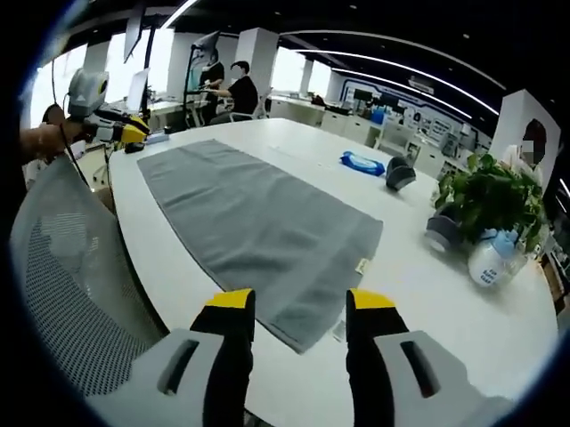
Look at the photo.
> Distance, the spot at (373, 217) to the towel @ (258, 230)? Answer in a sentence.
Taking depth into account, the spot at (373, 217) and the towel @ (258, 230) are 0.27 m apart.
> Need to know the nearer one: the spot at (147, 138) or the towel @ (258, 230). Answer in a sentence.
Between the spot at (147, 138) and the towel @ (258, 230), the one closer to the camera is the towel @ (258, 230).
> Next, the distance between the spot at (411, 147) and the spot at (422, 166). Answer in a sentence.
distance from the spot at (411, 147) to the spot at (422, 166) is roughly 0.32 m
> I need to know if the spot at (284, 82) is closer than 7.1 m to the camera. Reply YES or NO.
YES
